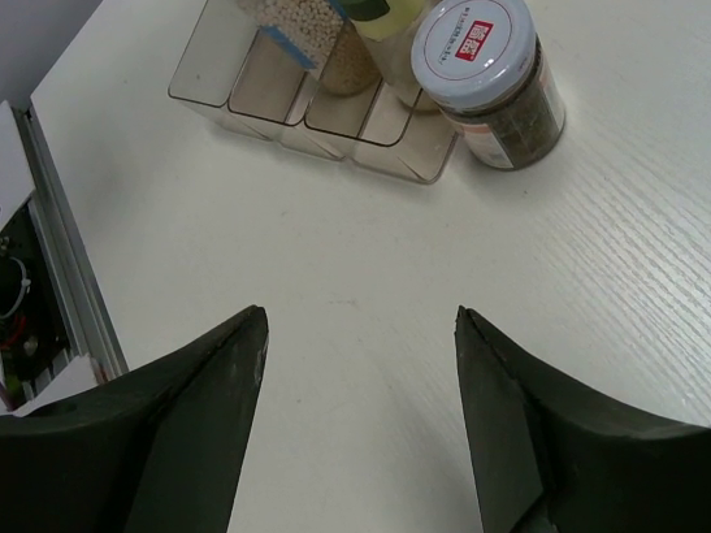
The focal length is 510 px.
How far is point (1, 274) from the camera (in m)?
0.510
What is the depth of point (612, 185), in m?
0.290
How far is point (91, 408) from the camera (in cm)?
7.4
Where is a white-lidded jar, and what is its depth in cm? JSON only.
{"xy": [478, 63], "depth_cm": 23.9}
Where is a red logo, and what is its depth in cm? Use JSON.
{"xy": [478, 33], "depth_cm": 24.2}
